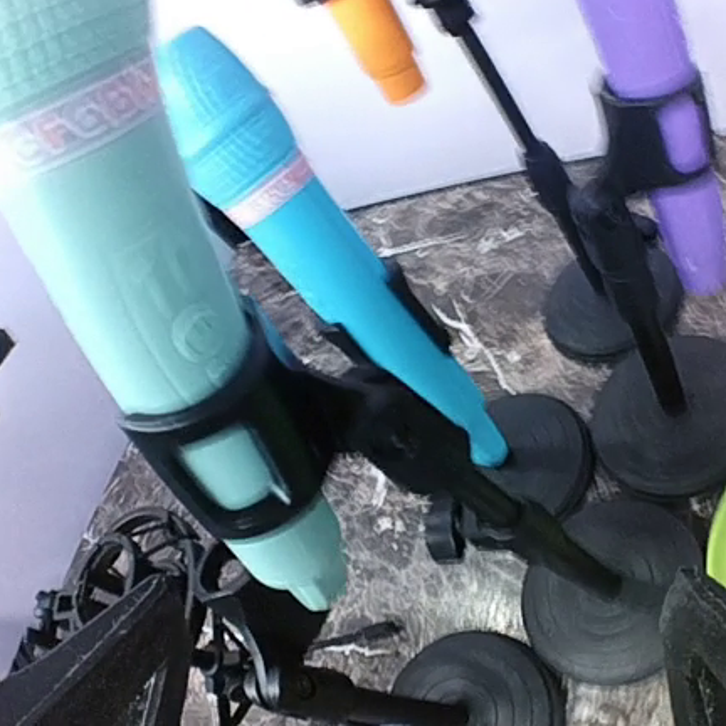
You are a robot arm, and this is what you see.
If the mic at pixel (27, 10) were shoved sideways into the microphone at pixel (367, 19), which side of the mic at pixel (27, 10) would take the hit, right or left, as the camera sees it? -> right
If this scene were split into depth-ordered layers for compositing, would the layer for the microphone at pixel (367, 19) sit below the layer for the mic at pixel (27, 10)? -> yes
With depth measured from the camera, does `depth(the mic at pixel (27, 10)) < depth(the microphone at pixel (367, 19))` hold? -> yes
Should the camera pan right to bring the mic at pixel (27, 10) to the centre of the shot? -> no
